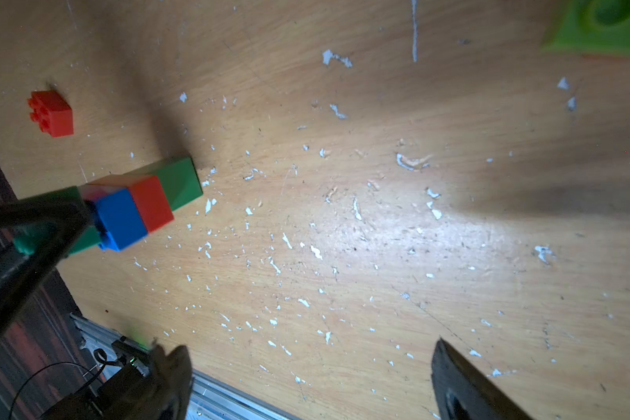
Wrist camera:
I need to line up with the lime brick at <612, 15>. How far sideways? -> That's 7.1 centimeters right.
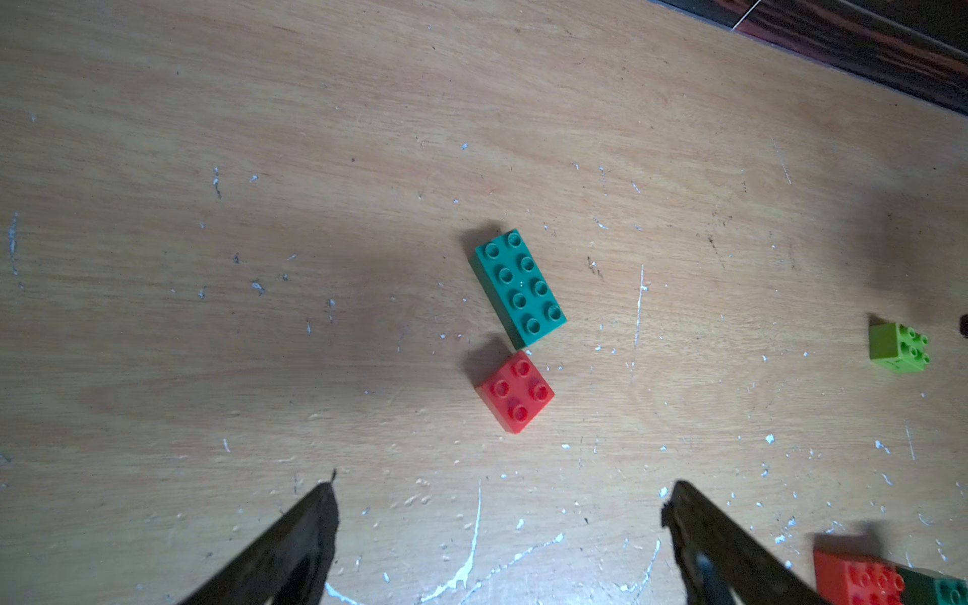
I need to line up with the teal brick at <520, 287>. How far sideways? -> That's 1.7 centimeters right.
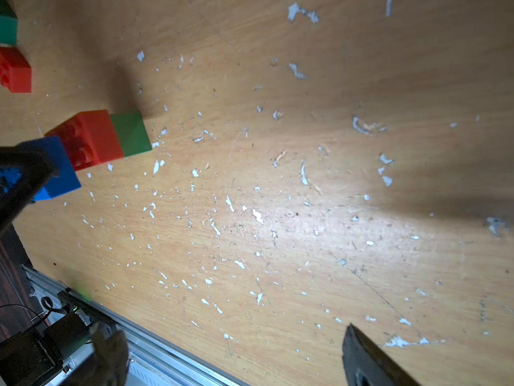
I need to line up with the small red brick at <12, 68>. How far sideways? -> That's 23.9 centimeters left.
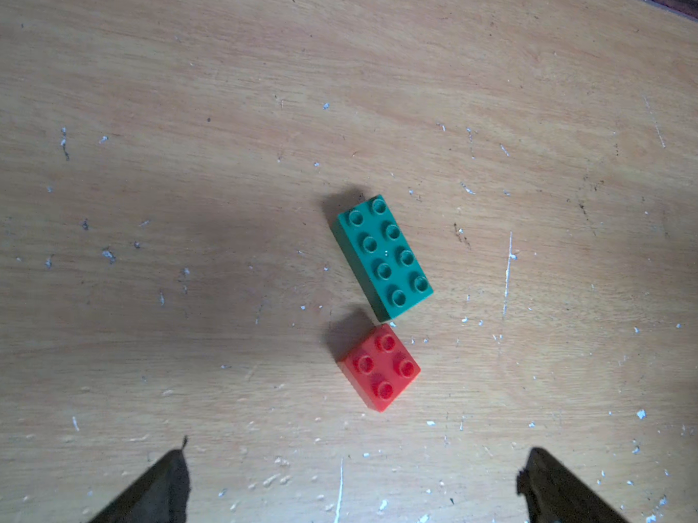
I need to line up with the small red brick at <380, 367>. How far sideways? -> That's 1.9 centimeters right.
